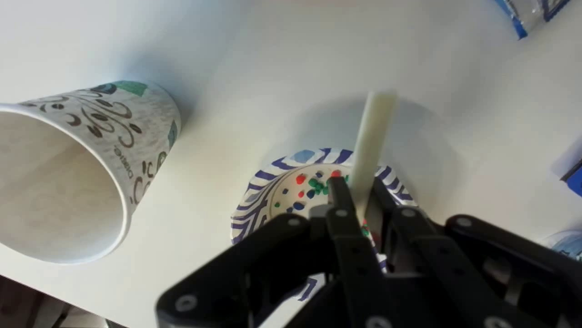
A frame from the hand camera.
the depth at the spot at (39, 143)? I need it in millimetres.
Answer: 204 millimetres.
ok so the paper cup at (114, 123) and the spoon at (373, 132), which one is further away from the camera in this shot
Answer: The paper cup.
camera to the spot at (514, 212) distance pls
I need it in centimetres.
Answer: 28.4 centimetres.
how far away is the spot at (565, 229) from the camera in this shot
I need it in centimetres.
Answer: 28.9 centimetres.
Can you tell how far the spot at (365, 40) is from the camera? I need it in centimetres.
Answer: 22.8 centimetres.
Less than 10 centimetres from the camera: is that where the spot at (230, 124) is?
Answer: No.
